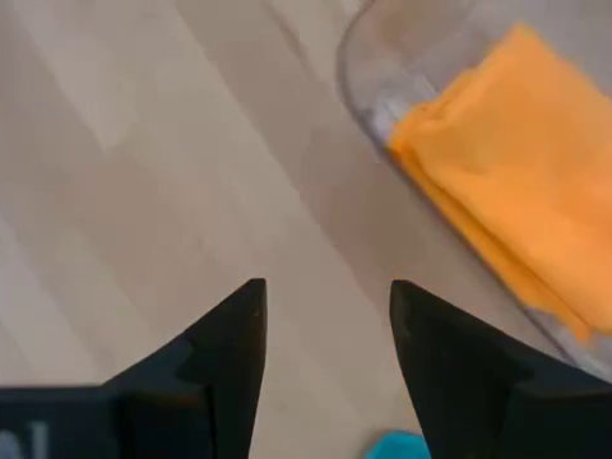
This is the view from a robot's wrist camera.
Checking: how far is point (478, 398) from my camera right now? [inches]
2.7 in
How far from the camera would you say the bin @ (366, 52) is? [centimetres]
25.0 cm
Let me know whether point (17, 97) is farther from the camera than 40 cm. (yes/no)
No
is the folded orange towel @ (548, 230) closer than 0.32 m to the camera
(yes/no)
Yes
